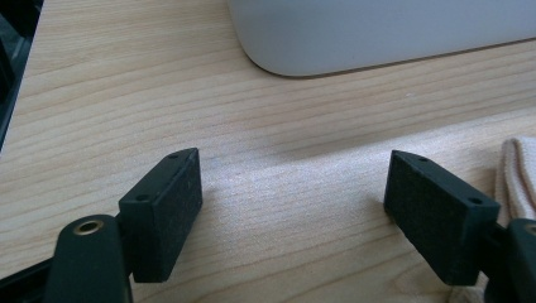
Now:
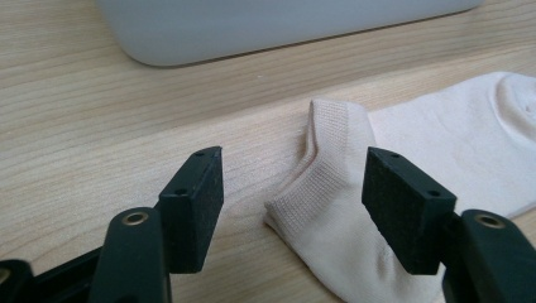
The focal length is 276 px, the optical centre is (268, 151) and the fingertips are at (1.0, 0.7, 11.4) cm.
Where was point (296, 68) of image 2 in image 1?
[455, 86]
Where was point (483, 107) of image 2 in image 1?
out of view
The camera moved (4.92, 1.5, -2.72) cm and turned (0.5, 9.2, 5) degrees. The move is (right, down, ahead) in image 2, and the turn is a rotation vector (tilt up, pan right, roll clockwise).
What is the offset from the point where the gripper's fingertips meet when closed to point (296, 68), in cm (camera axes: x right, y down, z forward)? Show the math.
Same point in image 1: (455, 86)
Lens distortion: small
With the camera's turn undone = (455, 86) rotated by (-0.5, -9.2, -5) degrees = (390, 81)
Parallax in x = 390 - 296 = 94 px
Pixels from centre = 390 - 268 = 122 px
Depth = (focal length * move right - pixels from centre * move ahead) / parallax = (276 * 4.92 - 122 * (-2.72)) / 94 = (1357.92 - (-331.84)) / 94 = 1689.76 / 94 = 18.0 cm
Right of the camera = (x - centre x) * depth / focal length = (296 - 268) * 18.0 / 276 = 1.8 cm
Down from the camera = (y - centre y) * depth / focal length = (68 - 151) * 18.0 / 276 = -5.4 cm
From the fingertips = (right, down, depth) - fingertips = (1.8, -5.4, 18.0) - (1.0, 0.7, 11.4) = (0.8, -6.1, 6.6) cm
Between the fingers? no
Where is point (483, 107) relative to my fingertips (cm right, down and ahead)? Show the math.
Same point in image 1: out of view, so can't triangulate
Depth ≈ 17.5 cm
Right of the camera ≈ 13.8 cm
Down from the camera ≈ -2.8 cm
From the fingertips = (right, down, depth) - fingertips = (13.8, -2.8, 17.5) - (1.0, 0.7, 11.4) = (12.8, -3.5, 6.1) cm
Between the fingers? no
